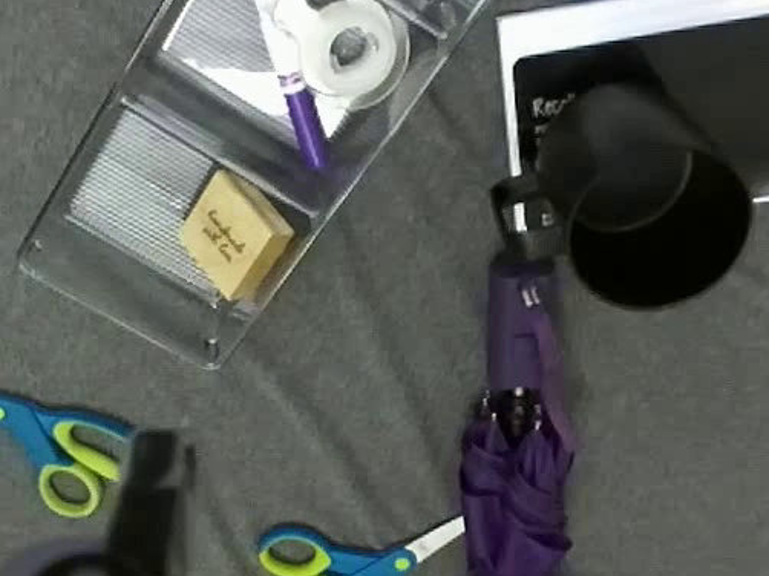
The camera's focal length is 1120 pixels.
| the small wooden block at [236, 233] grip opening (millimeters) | 56 |
